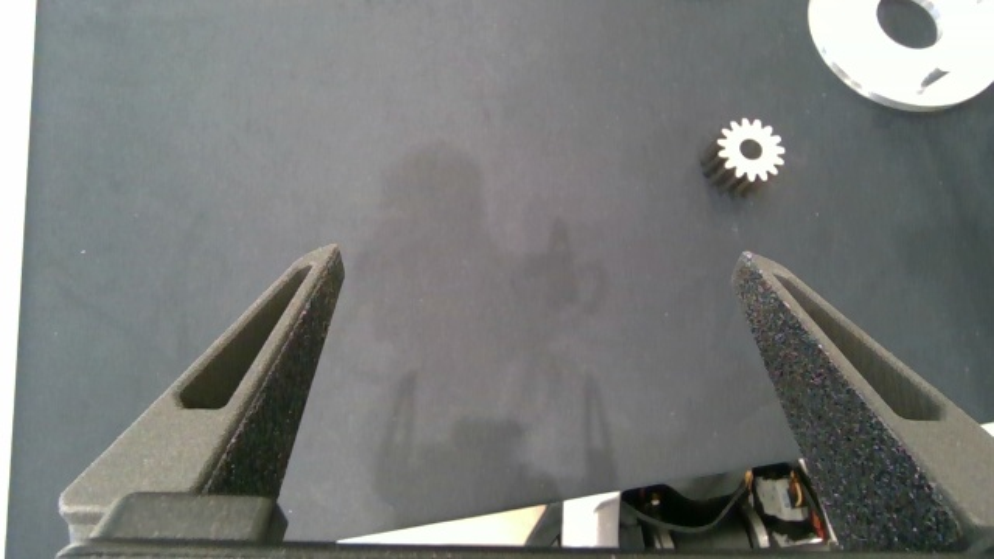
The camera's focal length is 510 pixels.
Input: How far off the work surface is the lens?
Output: 30.5 centimeters.
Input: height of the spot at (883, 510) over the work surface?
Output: 22.5 centimeters.
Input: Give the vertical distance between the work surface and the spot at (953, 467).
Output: 23.4 centimeters.
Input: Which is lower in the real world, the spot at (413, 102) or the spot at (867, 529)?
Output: The spot at (413, 102).
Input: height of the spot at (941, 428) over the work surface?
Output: 22.9 centimeters.
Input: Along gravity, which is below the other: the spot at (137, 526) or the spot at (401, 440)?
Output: The spot at (401, 440).
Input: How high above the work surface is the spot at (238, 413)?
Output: 22.6 centimeters.
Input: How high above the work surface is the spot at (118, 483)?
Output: 23.4 centimeters.
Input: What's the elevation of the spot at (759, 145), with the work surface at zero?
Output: 2.3 centimeters.
